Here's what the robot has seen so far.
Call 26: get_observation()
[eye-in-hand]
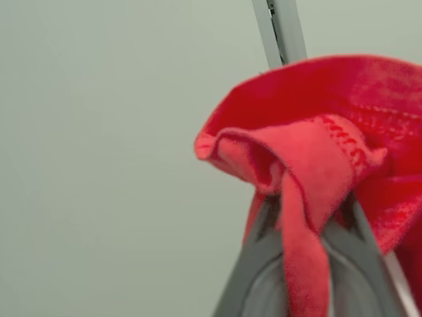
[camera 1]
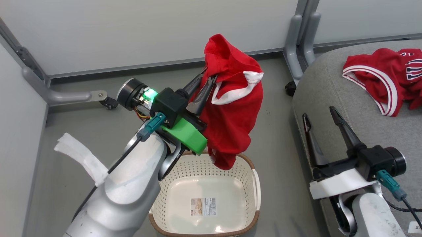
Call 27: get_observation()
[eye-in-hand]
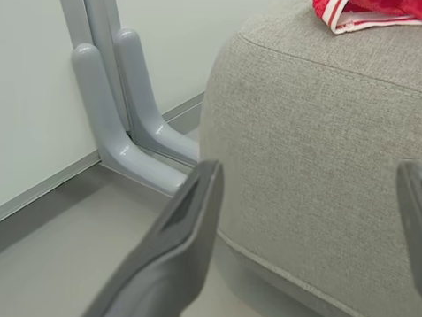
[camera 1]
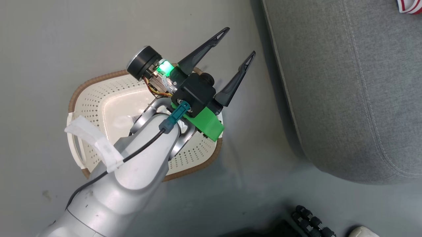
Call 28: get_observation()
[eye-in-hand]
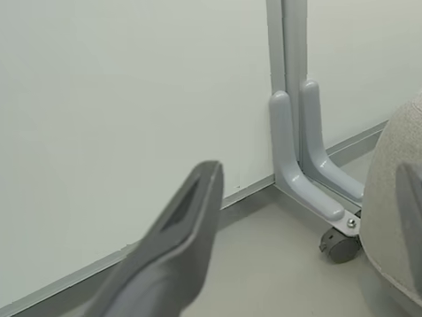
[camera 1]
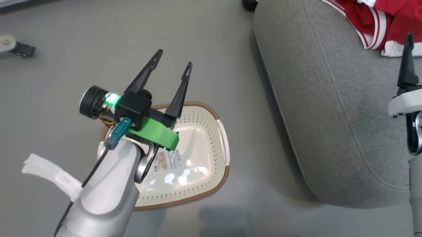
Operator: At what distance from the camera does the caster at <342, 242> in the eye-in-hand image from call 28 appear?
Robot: That's 66.5 centimeters.
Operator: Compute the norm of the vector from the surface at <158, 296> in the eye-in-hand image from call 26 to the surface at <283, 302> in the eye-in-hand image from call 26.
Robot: The distance is about 64.5 centimeters.
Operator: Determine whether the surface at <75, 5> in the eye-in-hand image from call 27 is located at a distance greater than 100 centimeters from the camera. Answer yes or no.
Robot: no
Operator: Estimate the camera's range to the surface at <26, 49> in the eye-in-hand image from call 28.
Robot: Its depth is about 50.6 centimeters.
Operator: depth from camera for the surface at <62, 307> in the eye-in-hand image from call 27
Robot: That's 55.4 centimeters.
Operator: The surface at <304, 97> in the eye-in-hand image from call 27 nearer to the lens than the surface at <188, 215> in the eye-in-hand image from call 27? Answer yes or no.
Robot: no
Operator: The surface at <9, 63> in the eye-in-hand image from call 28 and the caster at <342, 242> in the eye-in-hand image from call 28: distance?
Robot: That's roughly 50.4 centimeters.
